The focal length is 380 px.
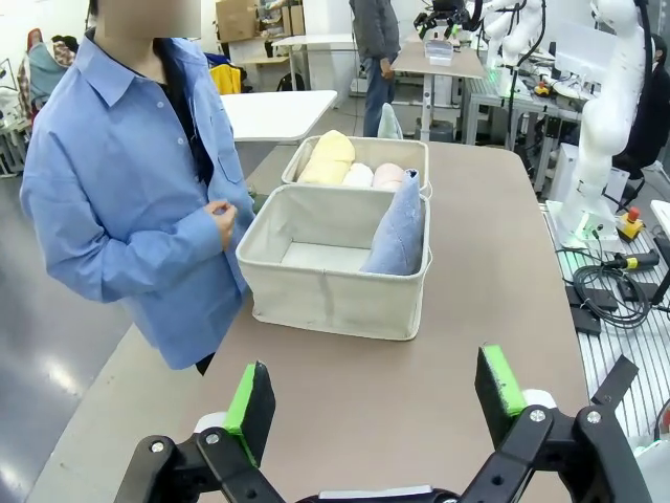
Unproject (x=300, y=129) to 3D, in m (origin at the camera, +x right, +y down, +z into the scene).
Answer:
(-0.118, -0.457, 1.309)

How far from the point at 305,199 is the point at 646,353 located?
2.799 feet

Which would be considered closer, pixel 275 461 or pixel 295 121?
pixel 275 461

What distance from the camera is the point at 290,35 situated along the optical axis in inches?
145.11

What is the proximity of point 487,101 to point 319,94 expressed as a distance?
3.926 feet

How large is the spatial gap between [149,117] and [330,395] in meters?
0.526

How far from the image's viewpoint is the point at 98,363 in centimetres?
157.8

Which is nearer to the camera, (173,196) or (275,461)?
(275,461)

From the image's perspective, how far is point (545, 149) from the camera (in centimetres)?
235.1

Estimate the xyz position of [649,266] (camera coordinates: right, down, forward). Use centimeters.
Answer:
(91.6, 2.9, 82.8)

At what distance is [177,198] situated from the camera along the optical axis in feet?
2.049

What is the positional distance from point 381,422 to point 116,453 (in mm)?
1326

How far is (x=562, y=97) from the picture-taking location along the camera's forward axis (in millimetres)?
2230

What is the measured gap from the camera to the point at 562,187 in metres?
2.211

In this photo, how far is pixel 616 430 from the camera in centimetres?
7.5

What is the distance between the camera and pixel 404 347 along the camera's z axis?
575 mm

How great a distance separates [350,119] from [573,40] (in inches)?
94.43

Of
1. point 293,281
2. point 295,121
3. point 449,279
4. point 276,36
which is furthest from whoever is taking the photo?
point 276,36

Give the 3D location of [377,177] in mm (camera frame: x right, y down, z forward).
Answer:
(97, -175, 823)

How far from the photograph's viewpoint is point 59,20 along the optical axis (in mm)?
2644

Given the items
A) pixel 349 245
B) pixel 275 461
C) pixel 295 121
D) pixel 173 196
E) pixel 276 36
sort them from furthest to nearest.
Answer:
pixel 276 36 > pixel 295 121 > pixel 349 245 > pixel 173 196 > pixel 275 461

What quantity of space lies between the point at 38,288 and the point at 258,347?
2368 mm
